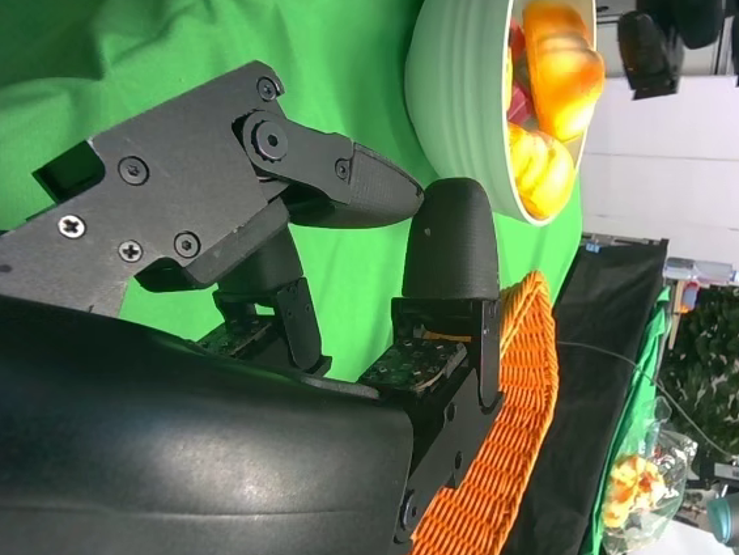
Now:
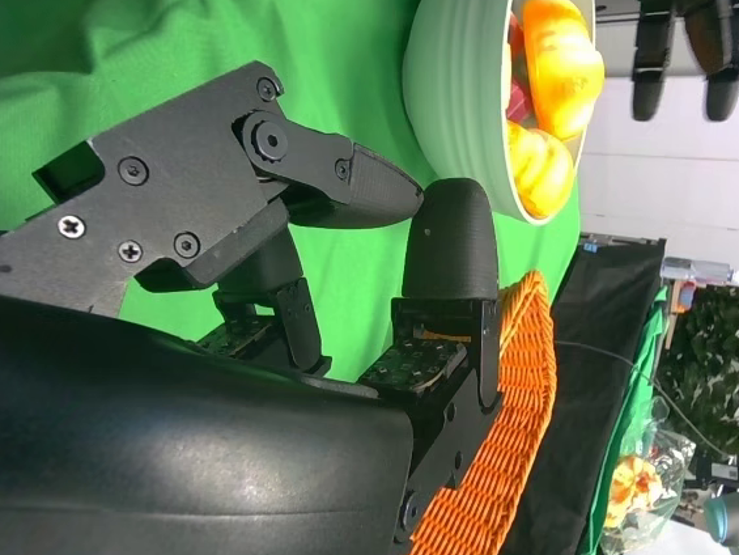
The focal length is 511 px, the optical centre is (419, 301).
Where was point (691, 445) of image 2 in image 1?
[693, 445]
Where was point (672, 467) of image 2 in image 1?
[675, 467]
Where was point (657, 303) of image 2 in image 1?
[659, 303]
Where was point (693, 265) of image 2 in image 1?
[696, 265]
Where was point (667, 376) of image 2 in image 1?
[670, 376]
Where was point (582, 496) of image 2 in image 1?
[585, 496]
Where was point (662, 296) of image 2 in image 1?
[665, 296]
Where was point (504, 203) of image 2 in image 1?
[505, 203]
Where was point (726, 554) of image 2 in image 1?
[730, 554]
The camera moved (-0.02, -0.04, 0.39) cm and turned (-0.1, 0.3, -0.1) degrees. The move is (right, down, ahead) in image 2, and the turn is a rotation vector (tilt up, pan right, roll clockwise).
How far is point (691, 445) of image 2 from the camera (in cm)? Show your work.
In image 1: (693, 445)
Lens distortion: small
Corrected for the turn = (693, 445) rotated by (0.1, -0.3, 0.1) degrees = (689, 444)
Shift in x = 689 − 691 = -2 px, too small to triangulate
Estimated depth ≈ 102.6 cm
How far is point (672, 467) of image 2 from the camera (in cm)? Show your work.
In image 1: (675, 467)
Lens distortion: small
Corrected for the turn = (675, 467) rotated by (0.1, -0.3, 0.1) degrees = (671, 466)
Shift in x = 671 − 672 = -1 px, too small to triangulate
Estimated depth ≈ 98.2 cm
